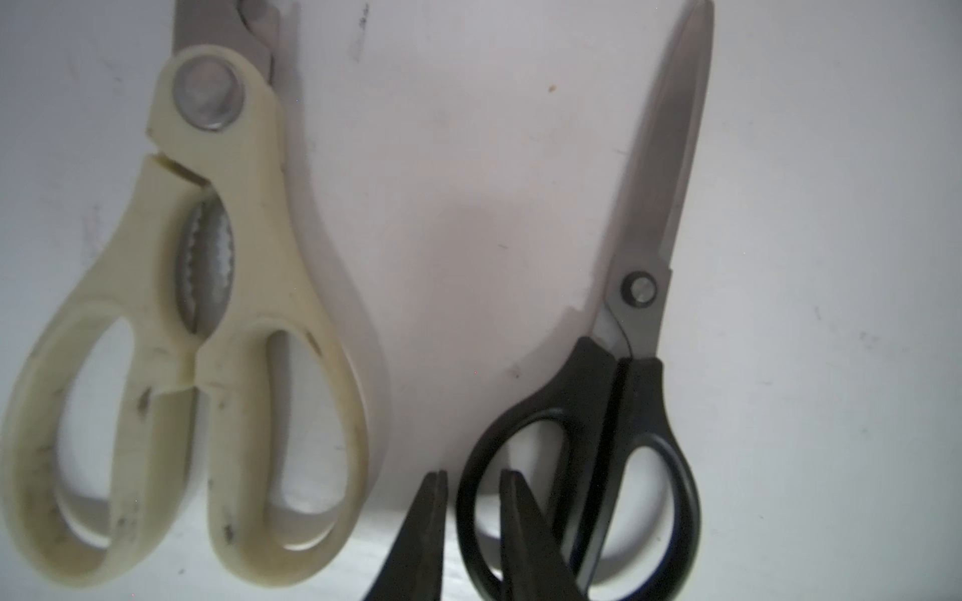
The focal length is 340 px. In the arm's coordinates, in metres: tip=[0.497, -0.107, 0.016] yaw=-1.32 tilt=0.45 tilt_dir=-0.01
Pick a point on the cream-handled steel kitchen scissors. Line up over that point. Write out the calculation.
Cream-handled steel kitchen scissors: at (215, 130)
Where the gripper would land: (476, 484)
Offset right in the image ≈ -0.061 m
Offset up in the image ≈ 0.087 m
Image right, in the arm's axes = (cos(yaw), sin(yaw)) = (cos(-1.32), sin(-1.32)) = (0.248, -0.969)
Image up, in the arm's axes = (-sin(yaw), cos(yaw)) = (0.969, 0.248)
Move = offset right * image right + offset up * image up = -0.061 * (0.248, -0.969) + 0.087 * (0.969, 0.248) = (0.069, 0.081) m
New position = tip + move = (0.497, -0.107) + (0.069, 0.081) = (0.566, -0.026) m
Length of the move = sqrt(0.069^2 + 0.081^2) = 0.106 m
Lined up already (within 0.02 m)? 0.106 >= 0.02, so no
